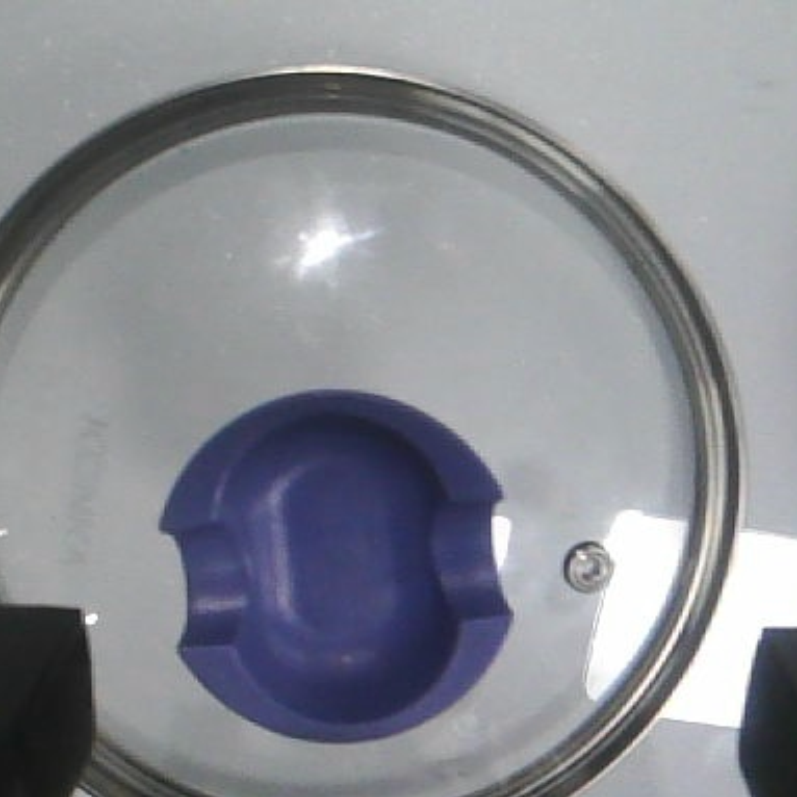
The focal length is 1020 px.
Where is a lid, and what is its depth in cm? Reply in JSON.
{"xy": [473, 487], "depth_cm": 16.5}
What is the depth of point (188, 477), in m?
0.161
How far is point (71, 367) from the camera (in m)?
0.213
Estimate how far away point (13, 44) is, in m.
0.200
